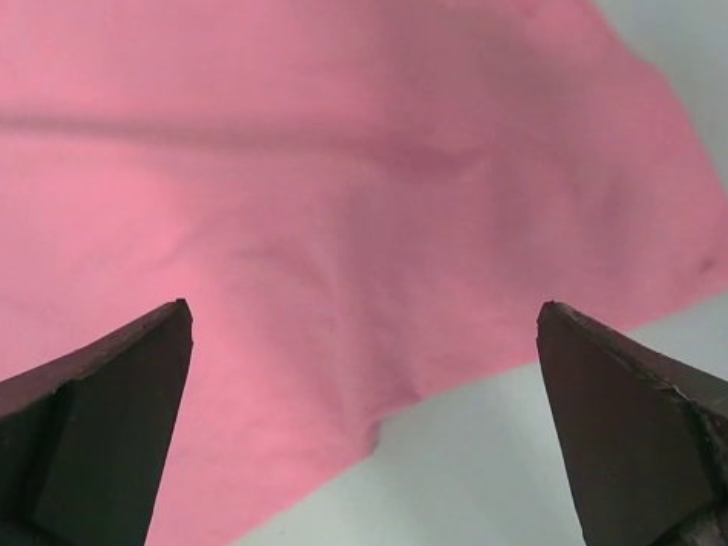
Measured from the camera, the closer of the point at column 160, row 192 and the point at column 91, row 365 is the point at column 91, row 365.
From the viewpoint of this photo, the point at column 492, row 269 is 23.7 cm away.
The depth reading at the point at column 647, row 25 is 19.7 cm.
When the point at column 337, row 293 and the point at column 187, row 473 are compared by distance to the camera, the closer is the point at column 337, row 293.
